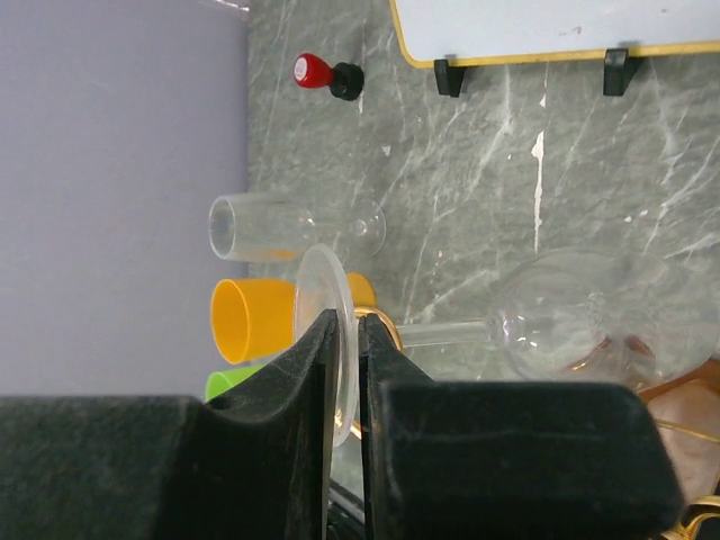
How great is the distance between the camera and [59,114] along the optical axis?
0.578 meters

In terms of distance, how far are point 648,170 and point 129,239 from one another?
25.53 inches

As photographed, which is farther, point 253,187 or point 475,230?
point 253,187

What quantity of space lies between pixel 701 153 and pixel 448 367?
0.273m

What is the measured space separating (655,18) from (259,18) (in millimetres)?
579

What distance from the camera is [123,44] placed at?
620mm

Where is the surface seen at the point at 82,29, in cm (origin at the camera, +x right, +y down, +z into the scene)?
(-38.3, -31.8, 58.7)

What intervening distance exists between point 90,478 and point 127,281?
2.308 ft

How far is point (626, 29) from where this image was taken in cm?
28.2

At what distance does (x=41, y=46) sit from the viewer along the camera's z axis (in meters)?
0.560

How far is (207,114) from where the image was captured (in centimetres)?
71.1

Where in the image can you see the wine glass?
[563,315]

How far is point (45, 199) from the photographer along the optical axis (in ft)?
1.893

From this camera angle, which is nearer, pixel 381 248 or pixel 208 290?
pixel 381 248

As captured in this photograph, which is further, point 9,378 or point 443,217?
point 9,378

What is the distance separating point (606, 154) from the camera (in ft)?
1.065

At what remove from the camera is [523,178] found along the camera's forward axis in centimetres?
37.3

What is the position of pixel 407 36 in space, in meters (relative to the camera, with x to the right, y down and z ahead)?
(0.036, -0.211, 0.403)
